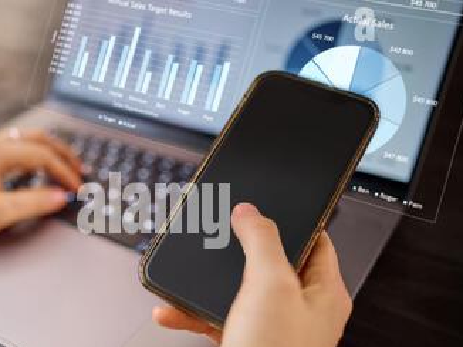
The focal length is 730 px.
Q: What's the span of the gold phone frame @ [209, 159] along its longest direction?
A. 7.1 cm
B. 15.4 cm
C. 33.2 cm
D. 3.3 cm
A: B
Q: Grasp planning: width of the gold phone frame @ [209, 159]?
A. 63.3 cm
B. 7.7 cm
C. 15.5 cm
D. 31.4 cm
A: B
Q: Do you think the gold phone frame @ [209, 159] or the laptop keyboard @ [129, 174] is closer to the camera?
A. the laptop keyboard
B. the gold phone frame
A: B
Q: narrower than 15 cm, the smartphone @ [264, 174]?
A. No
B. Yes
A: B
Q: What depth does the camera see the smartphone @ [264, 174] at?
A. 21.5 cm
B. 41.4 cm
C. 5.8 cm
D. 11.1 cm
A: B
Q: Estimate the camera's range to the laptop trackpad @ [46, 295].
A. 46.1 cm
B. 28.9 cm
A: A
